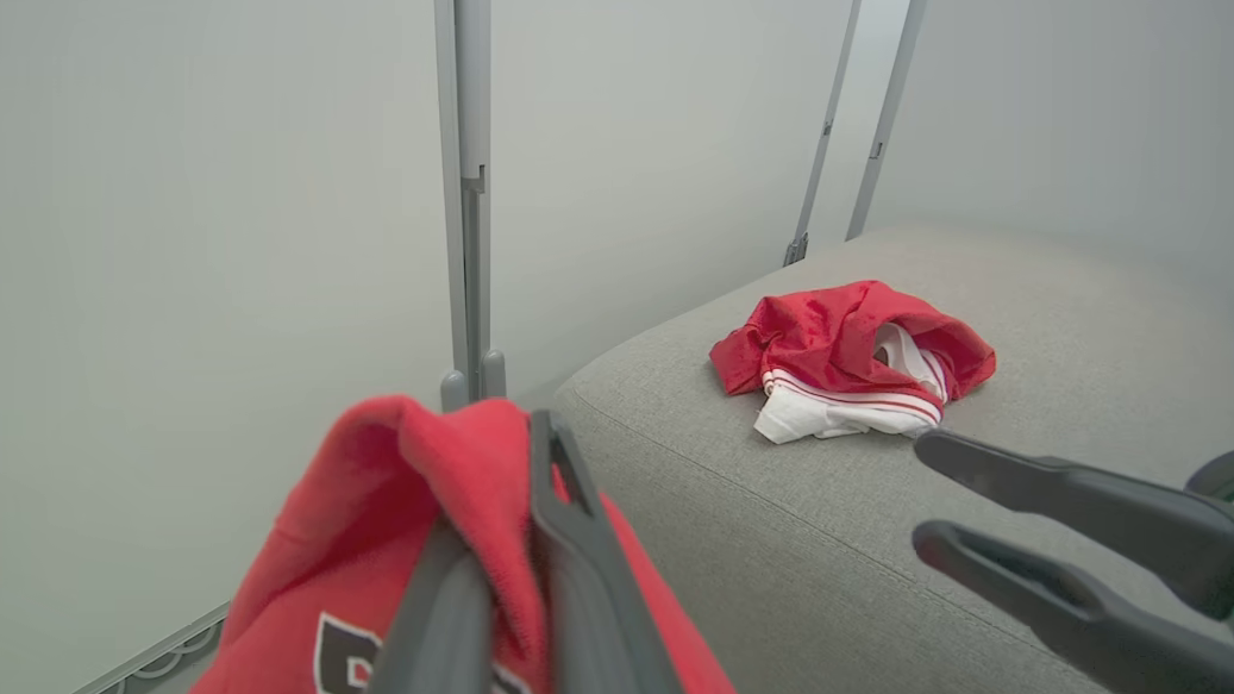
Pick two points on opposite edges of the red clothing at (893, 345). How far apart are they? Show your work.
True size ≈ 21.5 cm
Edges: (733, 330), (995, 356)
Size in the image = √((995 - 733)² + (356 - 330)²) = 263 px
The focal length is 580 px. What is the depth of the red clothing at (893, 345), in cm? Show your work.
Distance = focal length · true size / size in the image = 580 · 21.5 / 263 = 47.4 cm
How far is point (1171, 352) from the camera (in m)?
0.603
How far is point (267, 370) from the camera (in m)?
0.595
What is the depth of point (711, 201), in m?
1.144
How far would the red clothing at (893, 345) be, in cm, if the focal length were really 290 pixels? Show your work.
Distance = focal length · true size / size in the image = 290 · 21.5 / 263 = 23.7 cm
